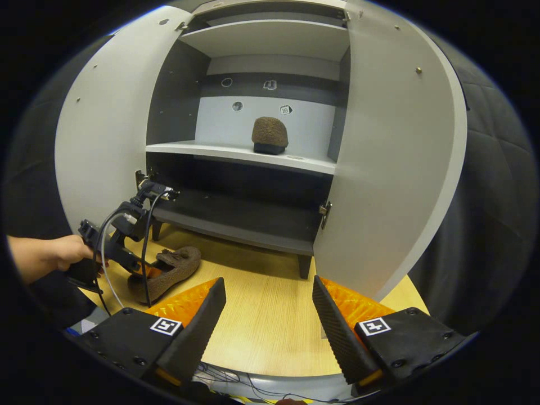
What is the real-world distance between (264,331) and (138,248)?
1.454 feet

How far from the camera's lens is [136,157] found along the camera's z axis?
347mm

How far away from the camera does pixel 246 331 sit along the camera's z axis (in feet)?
0.883

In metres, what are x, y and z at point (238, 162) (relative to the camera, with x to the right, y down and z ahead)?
(-0.112, -0.164, 0.623)

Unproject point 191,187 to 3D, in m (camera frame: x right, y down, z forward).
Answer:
(-0.301, -0.069, 0.643)

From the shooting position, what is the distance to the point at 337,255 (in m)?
0.232

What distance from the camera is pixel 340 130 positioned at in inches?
17.03

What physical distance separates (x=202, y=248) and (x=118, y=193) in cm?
30.7

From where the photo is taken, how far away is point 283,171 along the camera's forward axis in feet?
2.026

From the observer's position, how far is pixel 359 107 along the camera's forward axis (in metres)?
0.211

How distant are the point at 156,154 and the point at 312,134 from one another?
498 mm

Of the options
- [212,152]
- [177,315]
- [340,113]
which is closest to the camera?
[177,315]

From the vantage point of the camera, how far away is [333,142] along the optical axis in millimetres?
494

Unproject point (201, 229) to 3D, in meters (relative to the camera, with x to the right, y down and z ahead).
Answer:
(-0.165, 0.074, 0.407)

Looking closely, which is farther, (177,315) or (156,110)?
(156,110)

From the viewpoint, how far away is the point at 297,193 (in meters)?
0.640

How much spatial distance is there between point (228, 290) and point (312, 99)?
2.264ft

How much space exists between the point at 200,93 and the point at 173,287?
0.730 meters

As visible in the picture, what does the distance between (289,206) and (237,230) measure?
244 millimetres

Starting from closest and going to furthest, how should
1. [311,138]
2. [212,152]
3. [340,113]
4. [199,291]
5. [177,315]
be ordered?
1. [177,315]
2. [199,291]
3. [212,152]
4. [340,113]
5. [311,138]

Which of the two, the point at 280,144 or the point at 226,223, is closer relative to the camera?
the point at 280,144

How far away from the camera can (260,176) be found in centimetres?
63.5
